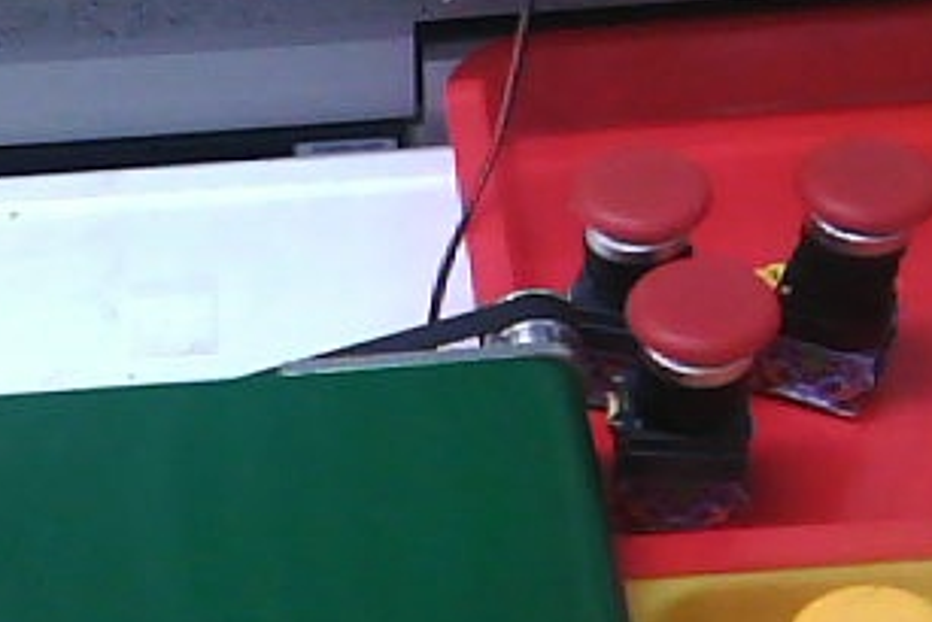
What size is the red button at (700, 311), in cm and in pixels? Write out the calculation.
True size ~ 3.7 cm
Opposite edges: (626, 311), (778, 311)
Size in the image = 778 - 626 = 152 px
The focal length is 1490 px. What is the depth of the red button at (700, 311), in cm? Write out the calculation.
Depth = focal length * true size / size in the image = 1490 * 3.7 / 152 = 36.3 cm
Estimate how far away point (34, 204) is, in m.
0.564
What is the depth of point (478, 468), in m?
0.363
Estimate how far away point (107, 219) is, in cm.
55.5
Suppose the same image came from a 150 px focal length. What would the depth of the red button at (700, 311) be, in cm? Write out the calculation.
Depth = focal length * true size / size in the image = 150 * 3.7 / 152 = 3.7 cm
